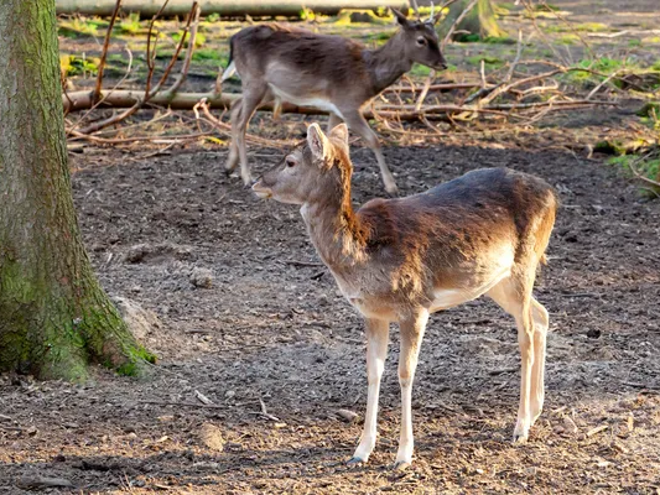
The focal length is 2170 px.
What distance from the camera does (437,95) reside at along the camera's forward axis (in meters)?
26.1

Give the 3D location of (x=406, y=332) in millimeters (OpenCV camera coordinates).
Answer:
(325, 359, 9188)

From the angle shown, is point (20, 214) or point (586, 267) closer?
point (20, 214)

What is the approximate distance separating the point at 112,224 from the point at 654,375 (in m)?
6.45

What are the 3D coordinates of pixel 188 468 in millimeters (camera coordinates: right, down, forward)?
(-595, 932, 9147)

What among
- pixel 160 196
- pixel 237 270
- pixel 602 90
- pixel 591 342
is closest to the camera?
pixel 591 342

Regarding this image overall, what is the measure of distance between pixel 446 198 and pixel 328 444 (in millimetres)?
1240

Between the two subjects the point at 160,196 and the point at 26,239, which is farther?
the point at 160,196

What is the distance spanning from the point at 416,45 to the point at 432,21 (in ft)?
1.26

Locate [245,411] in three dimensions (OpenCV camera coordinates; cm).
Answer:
(-40, 78, 1035)

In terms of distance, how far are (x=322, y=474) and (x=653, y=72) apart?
18.6 meters

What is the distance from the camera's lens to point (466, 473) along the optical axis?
30.1 feet

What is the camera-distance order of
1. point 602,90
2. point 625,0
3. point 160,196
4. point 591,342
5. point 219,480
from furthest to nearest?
point 625,0
point 602,90
point 160,196
point 591,342
point 219,480

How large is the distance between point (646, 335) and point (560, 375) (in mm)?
1471

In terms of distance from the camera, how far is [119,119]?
20543mm

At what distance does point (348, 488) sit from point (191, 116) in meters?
15.3

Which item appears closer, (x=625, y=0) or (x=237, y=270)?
(x=237, y=270)

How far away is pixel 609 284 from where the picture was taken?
1468 cm

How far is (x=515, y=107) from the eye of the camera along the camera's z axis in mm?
23082

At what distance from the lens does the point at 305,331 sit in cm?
1266

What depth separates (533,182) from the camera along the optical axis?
1013 cm

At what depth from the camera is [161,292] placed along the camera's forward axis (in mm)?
13764

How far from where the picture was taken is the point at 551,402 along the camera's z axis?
10.7 metres
